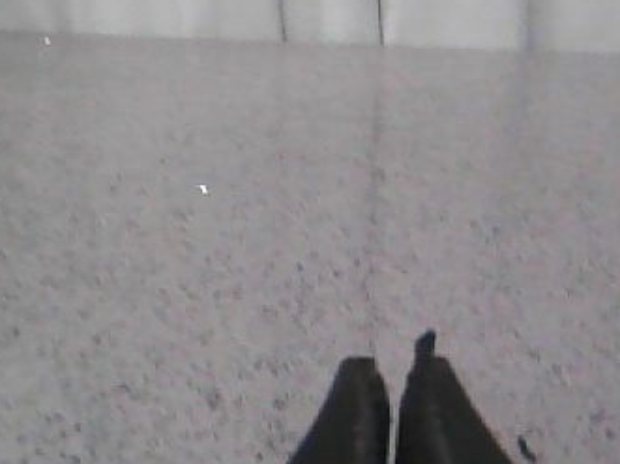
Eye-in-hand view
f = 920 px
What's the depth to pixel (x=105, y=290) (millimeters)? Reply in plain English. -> Looking through the camera, pixel (x=105, y=290) is about 338 millimeters away.
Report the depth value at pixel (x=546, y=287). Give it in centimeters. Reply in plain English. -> Measured from the camera, pixel (x=546, y=287) is 32.7 centimeters away.
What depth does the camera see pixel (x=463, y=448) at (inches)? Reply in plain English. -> Seen from the camera, pixel (x=463, y=448) lies at a depth of 3.5 inches.
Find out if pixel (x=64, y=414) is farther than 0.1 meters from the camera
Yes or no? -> Yes.
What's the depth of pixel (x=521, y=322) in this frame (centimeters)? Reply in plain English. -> Relative to the camera, pixel (x=521, y=322) sits at a depth of 30.6 centimeters.
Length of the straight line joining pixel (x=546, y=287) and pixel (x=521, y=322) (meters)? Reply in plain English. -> Straight-line distance, pixel (x=546, y=287) to pixel (x=521, y=322): 0.027 meters.
